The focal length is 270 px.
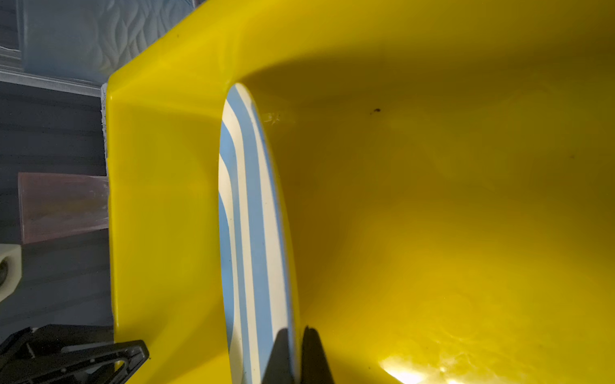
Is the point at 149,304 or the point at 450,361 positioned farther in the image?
the point at 149,304

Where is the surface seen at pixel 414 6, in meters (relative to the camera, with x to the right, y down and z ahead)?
(0.028, -0.045, 0.071)

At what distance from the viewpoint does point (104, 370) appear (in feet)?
0.657

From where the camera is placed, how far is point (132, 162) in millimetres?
193

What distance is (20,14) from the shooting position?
0.136m

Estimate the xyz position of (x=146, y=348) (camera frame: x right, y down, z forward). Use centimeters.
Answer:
(-12.5, 11.3, 20.8)

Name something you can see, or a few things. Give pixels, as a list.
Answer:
- blue-white striped plate [253,226]

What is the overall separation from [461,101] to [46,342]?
1.051 ft

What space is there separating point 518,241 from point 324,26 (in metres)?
0.109

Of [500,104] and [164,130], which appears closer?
[500,104]

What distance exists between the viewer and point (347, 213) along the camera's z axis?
0.169 meters

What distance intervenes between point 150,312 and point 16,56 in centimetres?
63.1

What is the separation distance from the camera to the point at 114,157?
0.187 meters

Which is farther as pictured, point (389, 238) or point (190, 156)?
point (190, 156)

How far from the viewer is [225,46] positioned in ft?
0.339

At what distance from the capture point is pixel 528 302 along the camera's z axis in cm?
11.3

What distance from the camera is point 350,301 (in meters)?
0.168

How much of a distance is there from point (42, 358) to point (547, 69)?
0.318 meters
